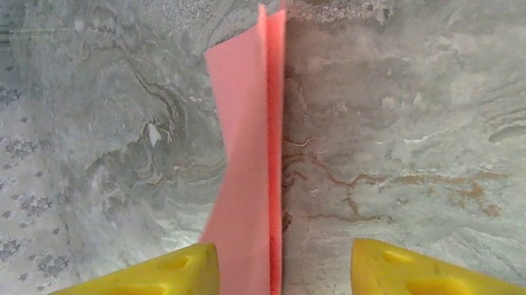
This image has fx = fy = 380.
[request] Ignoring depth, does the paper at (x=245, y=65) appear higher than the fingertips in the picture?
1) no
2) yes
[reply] 2
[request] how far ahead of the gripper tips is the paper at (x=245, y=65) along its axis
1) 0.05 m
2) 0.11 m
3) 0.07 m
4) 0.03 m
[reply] 2
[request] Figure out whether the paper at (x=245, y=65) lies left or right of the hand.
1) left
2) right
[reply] 1
